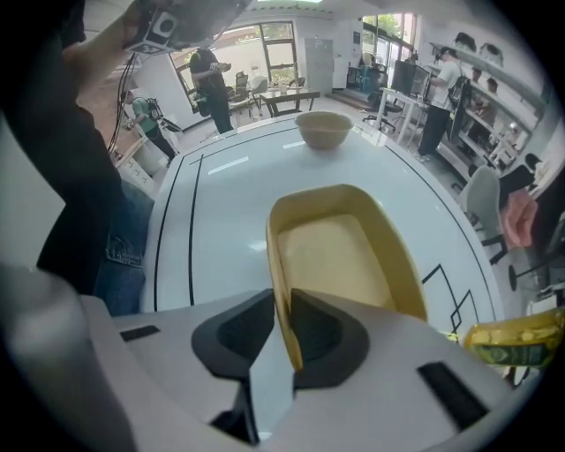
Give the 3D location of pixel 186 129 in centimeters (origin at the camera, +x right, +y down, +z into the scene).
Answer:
(-294.3, -291.2, 311.4)

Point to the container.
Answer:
[341,252]

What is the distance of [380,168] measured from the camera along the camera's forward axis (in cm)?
20.3

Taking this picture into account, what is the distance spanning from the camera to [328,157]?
231 millimetres

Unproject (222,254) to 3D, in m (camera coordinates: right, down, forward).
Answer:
(-0.077, 0.042, 0.163)

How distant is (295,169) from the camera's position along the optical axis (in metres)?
0.23

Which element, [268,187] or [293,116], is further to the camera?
[293,116]

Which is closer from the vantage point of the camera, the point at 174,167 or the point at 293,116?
the point at 174,167

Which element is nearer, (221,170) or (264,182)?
(264,182)

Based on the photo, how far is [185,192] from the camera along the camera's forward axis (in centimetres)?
24.2

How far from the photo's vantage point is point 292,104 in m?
2.73

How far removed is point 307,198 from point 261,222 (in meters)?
0.08

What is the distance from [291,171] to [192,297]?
0.795 ft

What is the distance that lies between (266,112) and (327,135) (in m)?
3.49

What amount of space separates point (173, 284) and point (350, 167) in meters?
0.34

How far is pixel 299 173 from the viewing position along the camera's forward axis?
8.58 inches

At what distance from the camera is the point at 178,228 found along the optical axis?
0.642 ft

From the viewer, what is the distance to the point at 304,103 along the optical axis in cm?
275.8
